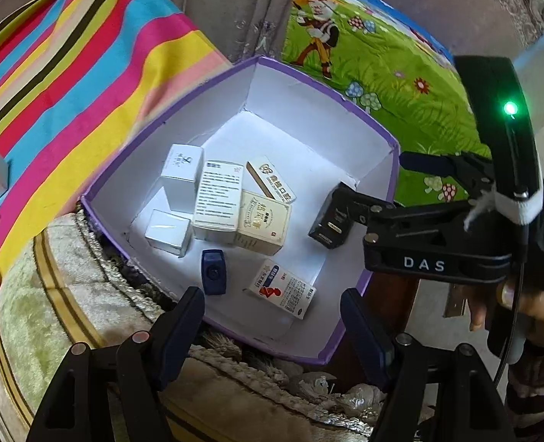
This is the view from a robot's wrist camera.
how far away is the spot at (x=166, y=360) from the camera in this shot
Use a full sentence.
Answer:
The estimated depth of the spot at (x=166, y=360) from the camera is 0.06 metres.
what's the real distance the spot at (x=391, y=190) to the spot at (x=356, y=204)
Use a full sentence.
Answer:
Measured point to point, the spot at (x=391, y=190) and the spot at (x=356, y=204) are 0.14 metres apart.
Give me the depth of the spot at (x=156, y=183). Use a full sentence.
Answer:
The camera sees the spot at (x=156, y=183) at a depth of 0.27 metres.
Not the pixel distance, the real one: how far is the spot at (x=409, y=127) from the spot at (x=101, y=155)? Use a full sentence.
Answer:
The straight-line distance between the spot at (x=409, y=127) and the spot at (x=101, y=155) is 0.61 metres.
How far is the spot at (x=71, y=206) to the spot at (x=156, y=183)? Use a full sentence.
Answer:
The spot at (x=71, y=206) and the spot at (x=156, y=183) are 0.13 metres apart.
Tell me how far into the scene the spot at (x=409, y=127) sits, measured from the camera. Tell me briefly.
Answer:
The camera depth at the spot at (x=409, y=127) is 0.48 metres.
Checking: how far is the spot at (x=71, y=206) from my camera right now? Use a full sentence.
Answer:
The z-distance from the camera to the spot at (x=71, y=206) is 0.15 metres.
